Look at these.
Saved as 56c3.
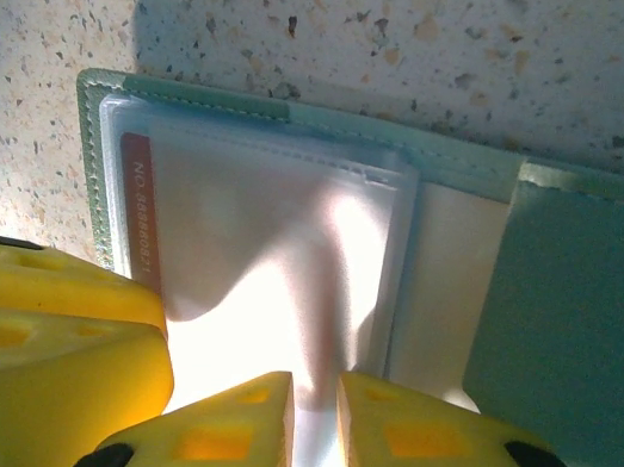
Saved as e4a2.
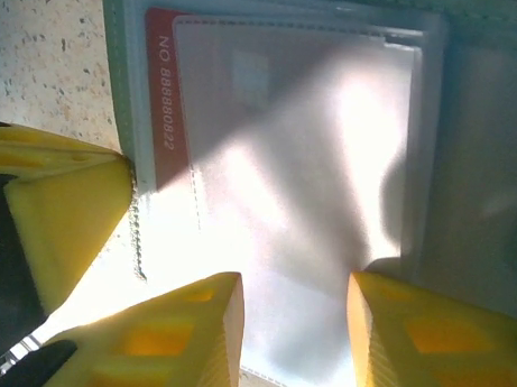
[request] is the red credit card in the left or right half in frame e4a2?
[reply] left
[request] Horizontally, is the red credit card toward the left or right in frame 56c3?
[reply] left
